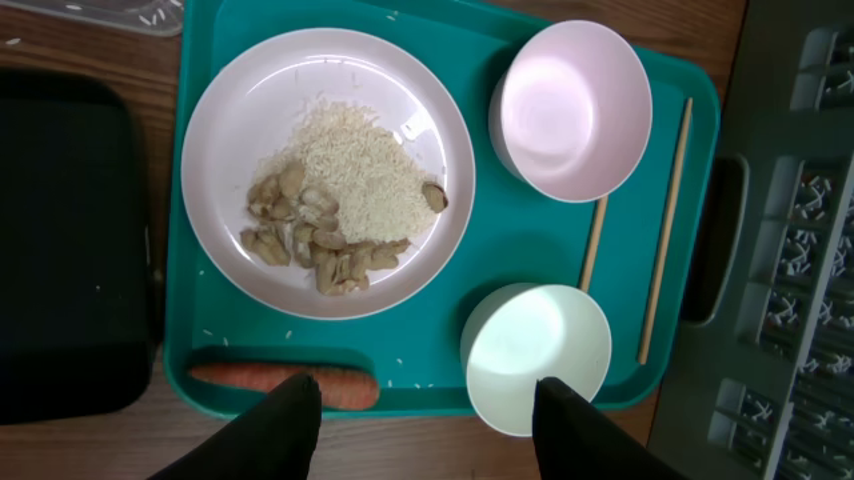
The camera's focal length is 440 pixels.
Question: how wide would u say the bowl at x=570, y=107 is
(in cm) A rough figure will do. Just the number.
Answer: 11

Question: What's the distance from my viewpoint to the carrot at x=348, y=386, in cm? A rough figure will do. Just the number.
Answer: 30

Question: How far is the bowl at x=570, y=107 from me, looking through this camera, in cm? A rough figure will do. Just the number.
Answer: 34

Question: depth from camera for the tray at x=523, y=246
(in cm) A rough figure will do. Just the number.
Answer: 35

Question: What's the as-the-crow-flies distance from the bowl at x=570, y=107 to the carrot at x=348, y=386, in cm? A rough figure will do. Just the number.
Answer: 27

